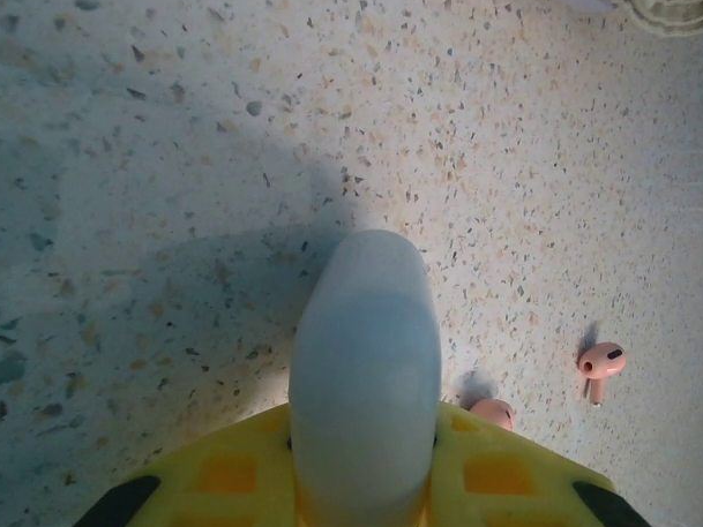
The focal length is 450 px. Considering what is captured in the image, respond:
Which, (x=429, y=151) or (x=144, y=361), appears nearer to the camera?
(x=144, y=361)

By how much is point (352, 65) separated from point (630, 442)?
0.960 feet

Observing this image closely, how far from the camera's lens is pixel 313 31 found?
99mm

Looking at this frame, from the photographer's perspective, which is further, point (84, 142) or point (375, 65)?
point (375, 65)

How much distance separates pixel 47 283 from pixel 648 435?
35.8 cm

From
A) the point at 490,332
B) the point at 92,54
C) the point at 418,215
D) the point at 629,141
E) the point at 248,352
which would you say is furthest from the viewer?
the point at 629,141

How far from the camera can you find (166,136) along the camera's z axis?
0.269 ft

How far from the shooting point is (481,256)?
150mm

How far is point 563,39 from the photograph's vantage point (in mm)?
171

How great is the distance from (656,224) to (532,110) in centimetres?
16.0

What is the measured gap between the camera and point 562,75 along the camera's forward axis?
0.569ft

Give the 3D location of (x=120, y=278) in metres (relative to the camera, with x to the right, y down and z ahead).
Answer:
(-0.041, 0.003, 0.079)

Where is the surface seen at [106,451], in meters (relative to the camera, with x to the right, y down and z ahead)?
(-0.044, 0.034, 0.081)

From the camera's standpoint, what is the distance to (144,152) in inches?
3.15

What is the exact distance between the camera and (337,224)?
0.358ft

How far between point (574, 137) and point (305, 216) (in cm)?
13.8

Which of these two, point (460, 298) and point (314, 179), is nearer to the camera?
point (314, 179)

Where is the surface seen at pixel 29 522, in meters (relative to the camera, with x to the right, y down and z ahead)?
(-0.053, 0.043, 0.074)

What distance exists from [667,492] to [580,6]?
0.379 m

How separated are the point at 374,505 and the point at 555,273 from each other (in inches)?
6.10

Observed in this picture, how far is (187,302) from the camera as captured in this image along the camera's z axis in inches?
3.45

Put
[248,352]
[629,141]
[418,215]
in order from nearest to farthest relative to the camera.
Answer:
[248,352] < [418,215] < [629,141]

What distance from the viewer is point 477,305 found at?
0.151m
